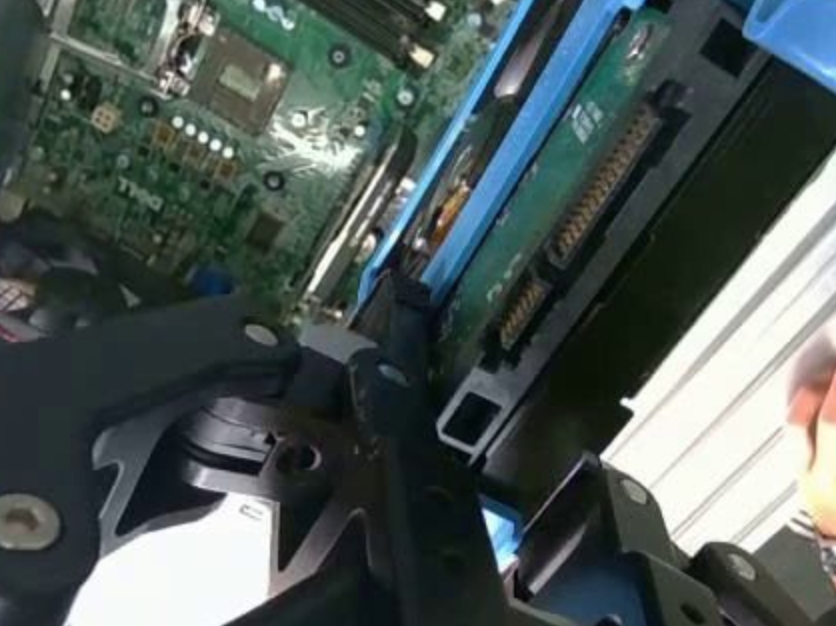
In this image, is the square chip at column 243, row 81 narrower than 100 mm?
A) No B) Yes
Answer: B) Yes
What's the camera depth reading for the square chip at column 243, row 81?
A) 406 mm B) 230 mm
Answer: A) 406 mm
